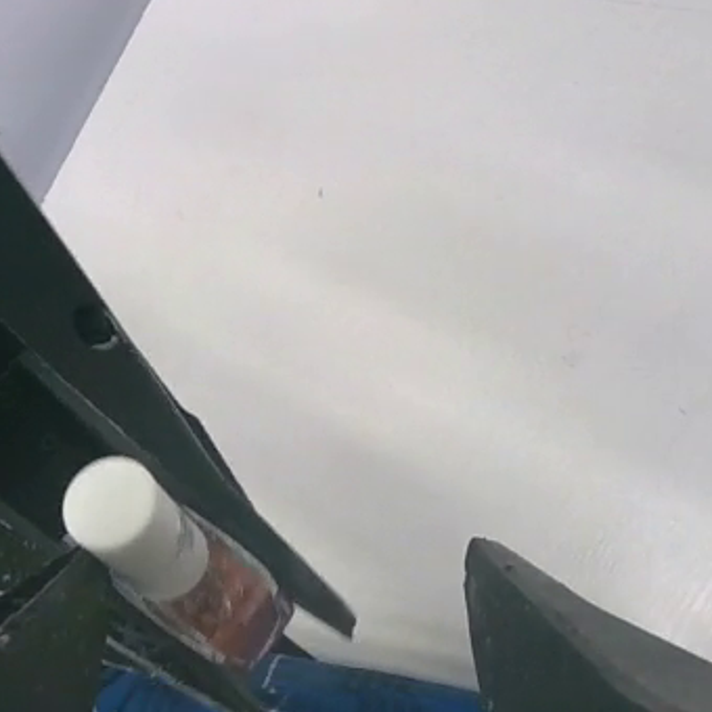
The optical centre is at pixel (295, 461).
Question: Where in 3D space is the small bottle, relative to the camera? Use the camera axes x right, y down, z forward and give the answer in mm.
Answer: (-21, 18, 144)

